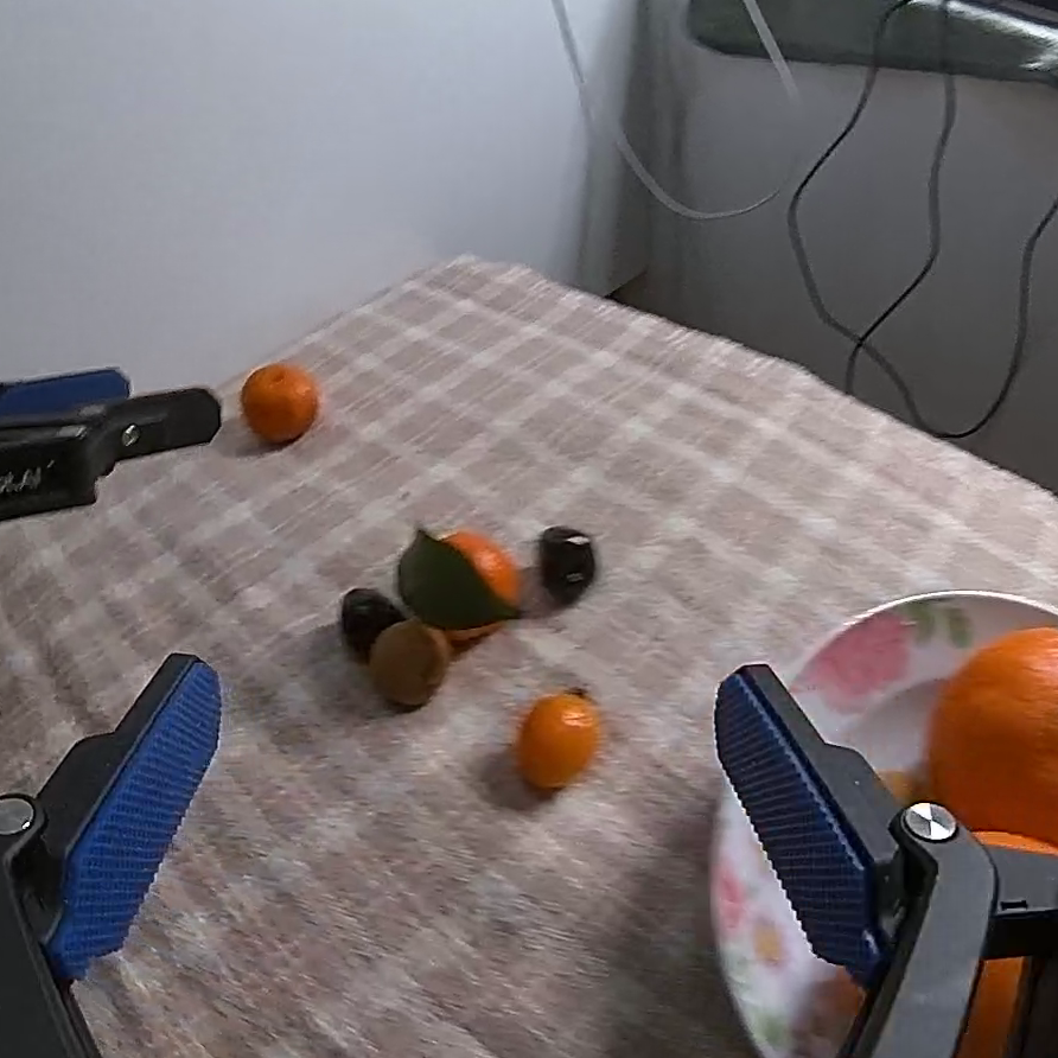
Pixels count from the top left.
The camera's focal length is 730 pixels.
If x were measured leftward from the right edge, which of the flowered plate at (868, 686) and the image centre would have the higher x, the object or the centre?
the centre
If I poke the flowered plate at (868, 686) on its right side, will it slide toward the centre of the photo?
yes
